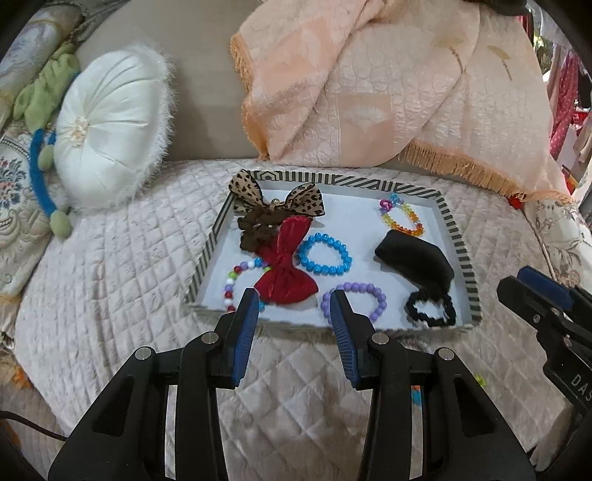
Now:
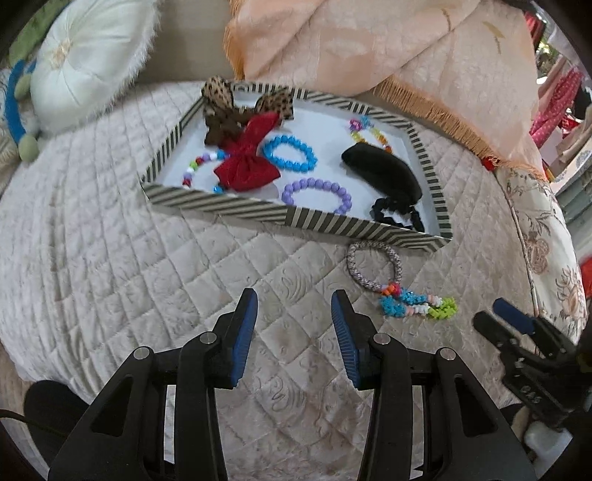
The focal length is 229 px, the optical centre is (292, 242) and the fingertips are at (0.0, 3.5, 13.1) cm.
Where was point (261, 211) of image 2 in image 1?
[303, 328]
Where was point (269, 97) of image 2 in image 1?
[297, 196]
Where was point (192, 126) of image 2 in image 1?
[225, 226]
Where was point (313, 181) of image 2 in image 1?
[349, 285]
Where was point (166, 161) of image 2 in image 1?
[205, 272]
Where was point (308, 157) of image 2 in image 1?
[343, 256]
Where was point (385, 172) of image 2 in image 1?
[417, 264]
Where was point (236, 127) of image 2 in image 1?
[270, 232]
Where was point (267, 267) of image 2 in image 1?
[311, 375]
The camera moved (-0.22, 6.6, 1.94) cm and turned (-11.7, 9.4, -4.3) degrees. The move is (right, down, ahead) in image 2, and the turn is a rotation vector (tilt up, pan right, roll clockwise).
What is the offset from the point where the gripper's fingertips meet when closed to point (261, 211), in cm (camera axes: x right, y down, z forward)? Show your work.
In image 1: (303, 328)
Lens distortion: too large to triangulate
Depth ≈ 20.1 cm
Right of the camera = (x − centre x) × depth ÷ focal length = (261 − 292) × 20.1 ÷ 229 = -2.7 cm
Down from the camera = (y − centre y) × depth ÷ focal length = (211 − 242) × 20.1 ÷ 229 = -2.7 cm
From the fingertips = (right, down, depth) − fingertips = (-2.7, -2.7, 20.1) − (0.0, 3.5, 13.1) = (-2.7, -6.2, 7.0) cm
Between the fingers? no
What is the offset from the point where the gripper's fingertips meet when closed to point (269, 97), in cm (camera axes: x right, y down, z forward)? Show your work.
In image 1: (297, 196)
Lens distortion: too large to triangulate
Depth ≈ 24.9 cm
Right of the camera ≈ -3.0 cm
Down from the camera ≈ -18.5 cm
From the fingertips = (right, down, depth) − fingertips = (-3.0, -18.5, 24.9) − (0.0, 3.5, 13.1) = (-3.0, -22.0, 11.8) cm
Between the fingers? no
